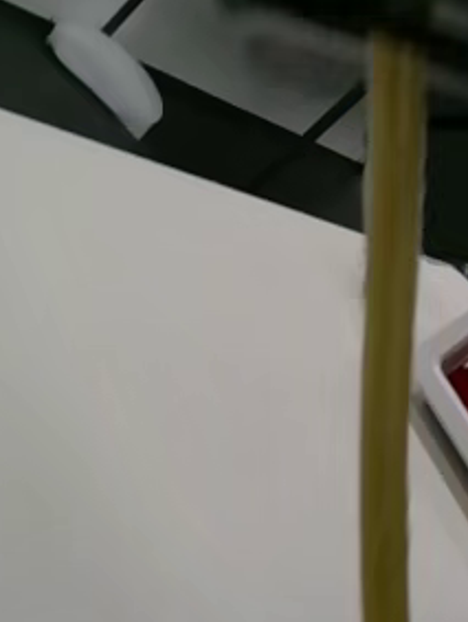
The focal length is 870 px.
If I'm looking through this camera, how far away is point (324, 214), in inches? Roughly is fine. 122 in from the camera.
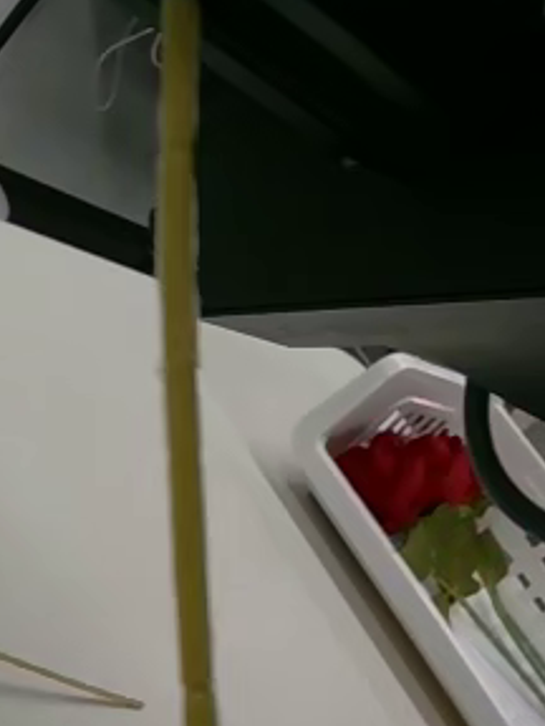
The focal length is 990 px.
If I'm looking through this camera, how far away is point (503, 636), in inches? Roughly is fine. 32 in from the camera.
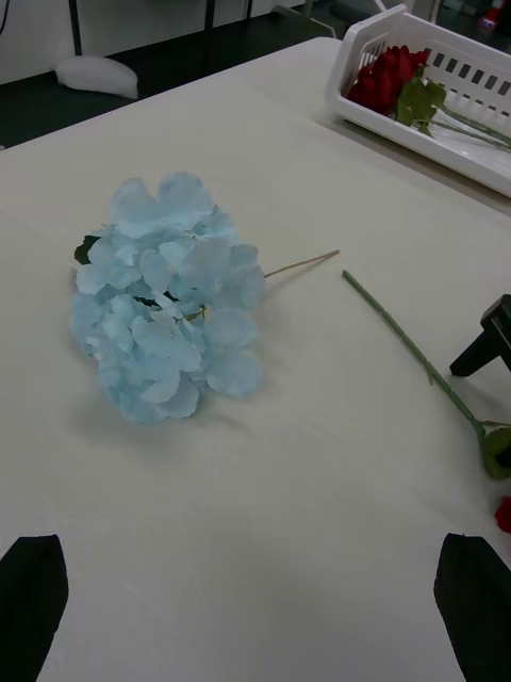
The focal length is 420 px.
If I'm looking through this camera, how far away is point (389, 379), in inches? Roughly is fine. 15 in from the camera.
